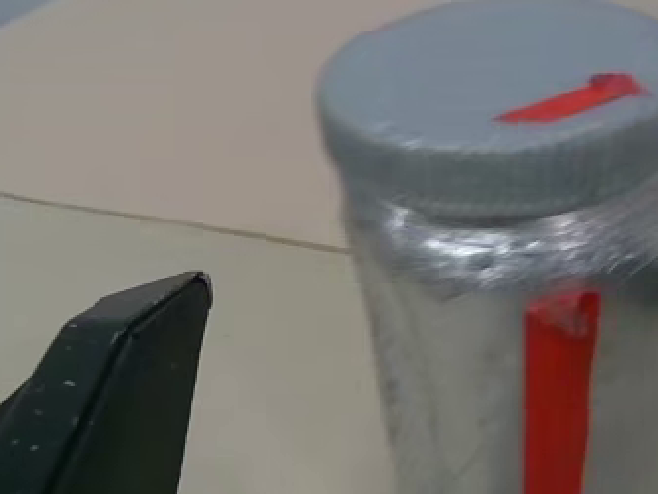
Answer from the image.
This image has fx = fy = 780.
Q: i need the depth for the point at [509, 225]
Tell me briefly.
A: Looks like 9.0 centimeters.
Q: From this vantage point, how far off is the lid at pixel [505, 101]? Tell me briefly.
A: Estimated at 9.3 centimeters.
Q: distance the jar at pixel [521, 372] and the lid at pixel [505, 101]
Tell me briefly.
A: 3.4 centimeters
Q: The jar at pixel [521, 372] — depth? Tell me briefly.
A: 9.8 centimeters from the camera.
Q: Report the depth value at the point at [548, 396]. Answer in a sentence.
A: It's roughly 10.0 centimeters from the lens.
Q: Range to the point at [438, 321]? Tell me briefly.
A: 9.9 centimeters from the camera.
